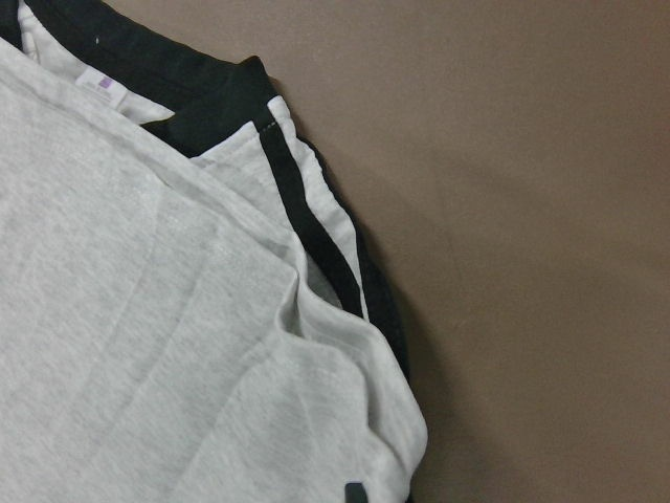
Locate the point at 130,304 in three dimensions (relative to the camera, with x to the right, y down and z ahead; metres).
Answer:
(-0.095, 0.025, 0.223)

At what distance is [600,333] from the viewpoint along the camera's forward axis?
0.172 metres

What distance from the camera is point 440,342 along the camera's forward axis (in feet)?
0.613

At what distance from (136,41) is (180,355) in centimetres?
14.4

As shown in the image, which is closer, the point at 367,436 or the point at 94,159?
the point at 367,436

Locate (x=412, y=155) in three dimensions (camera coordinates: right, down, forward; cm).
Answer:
(3.0, -3.7, 18.8)

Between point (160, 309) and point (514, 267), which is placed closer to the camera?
point (514, 267)

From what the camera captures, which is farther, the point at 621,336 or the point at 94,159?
the point at 94,159

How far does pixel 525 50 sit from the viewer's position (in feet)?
0.579

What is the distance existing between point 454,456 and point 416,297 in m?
0.063

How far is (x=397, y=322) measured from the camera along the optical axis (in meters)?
0.184

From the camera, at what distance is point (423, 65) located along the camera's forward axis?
0.187 meters

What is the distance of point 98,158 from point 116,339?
0.278ft

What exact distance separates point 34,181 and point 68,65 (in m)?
0.059

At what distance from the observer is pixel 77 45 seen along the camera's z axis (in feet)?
0.755

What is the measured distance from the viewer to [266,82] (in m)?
0.201

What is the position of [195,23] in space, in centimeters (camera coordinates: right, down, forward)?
(-6.2, -10.0, 21.3)

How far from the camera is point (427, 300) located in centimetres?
18.8

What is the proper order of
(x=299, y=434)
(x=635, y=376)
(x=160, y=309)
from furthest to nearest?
1. (x=160, y=309)
2. (x=299, y=434)
3. (x=635, y=376)

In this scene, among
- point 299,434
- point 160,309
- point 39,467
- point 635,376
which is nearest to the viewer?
point 635,376

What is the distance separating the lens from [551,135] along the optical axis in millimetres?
175

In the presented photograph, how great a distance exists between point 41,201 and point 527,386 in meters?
0.234

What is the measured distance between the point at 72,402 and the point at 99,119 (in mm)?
136
